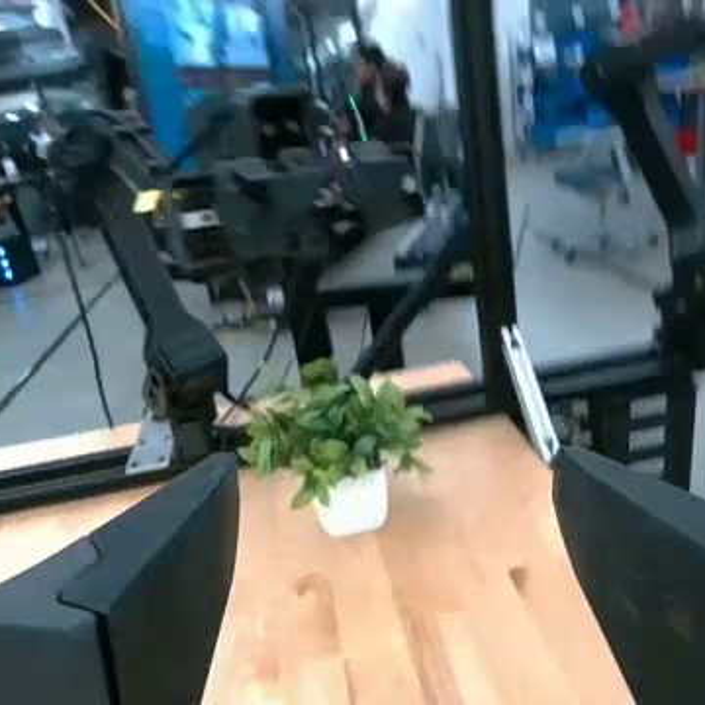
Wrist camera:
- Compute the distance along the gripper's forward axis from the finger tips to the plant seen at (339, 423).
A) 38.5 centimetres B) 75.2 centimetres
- A) 38.5 centimetres
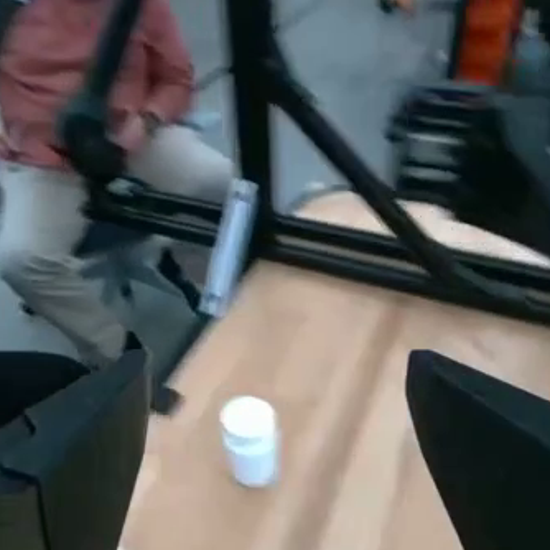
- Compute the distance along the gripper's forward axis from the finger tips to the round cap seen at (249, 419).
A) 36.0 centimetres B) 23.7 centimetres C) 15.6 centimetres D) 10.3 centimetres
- B) 23.7 centimetres
